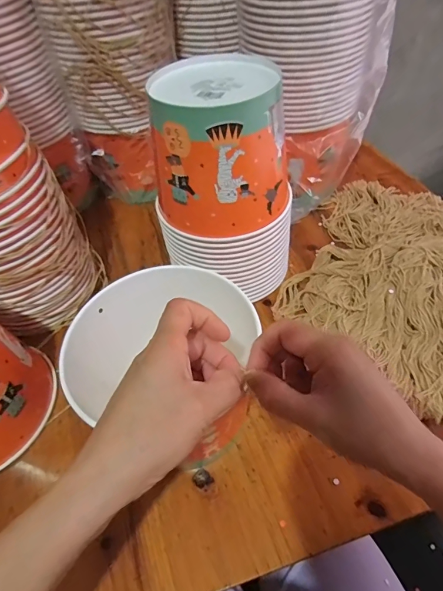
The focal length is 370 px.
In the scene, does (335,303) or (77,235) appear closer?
(335,303)

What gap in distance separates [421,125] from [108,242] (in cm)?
110.7

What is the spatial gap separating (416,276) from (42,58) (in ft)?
1.806

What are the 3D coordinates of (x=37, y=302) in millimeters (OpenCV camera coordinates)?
(-229, 8, 460)

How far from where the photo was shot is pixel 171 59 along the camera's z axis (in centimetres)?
53.0

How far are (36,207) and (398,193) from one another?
529 millimetres

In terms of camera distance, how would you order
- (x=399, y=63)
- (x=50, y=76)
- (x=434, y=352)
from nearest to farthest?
1. (x=434, y=352)
2. (x=50, y=76)
3. (x=399, y=63)

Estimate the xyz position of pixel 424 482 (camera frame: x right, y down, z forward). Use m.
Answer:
(0.122, 0.113, 0.223)

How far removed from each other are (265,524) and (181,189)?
32.5 cm

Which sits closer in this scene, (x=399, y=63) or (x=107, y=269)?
(x=107, y=269)

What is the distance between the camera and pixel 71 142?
57.5cm

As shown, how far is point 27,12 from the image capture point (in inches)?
17.81

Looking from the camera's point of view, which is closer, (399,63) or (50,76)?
(50,76)

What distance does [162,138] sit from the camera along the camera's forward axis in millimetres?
354

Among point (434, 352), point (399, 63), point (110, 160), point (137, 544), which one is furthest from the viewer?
point (399, 63)

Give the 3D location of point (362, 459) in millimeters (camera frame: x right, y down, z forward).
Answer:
(88, 101, 230)

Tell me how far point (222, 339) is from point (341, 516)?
205 millimetres

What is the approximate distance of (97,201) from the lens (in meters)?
0.682

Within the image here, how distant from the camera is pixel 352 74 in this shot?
46.8cm

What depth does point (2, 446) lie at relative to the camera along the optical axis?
0.373 m

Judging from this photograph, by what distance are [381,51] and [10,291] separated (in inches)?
21.11

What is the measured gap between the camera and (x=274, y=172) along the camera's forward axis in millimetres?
382

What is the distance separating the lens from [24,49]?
1.548 feet
